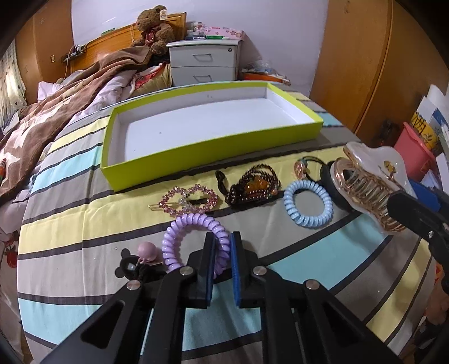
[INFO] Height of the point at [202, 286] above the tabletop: 0.044m
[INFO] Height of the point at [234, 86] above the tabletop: 0.026m
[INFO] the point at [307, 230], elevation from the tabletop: 0.000m
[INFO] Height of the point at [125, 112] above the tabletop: 0.019m
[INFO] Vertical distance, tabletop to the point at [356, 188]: 0.060m
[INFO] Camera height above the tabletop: 0.127m
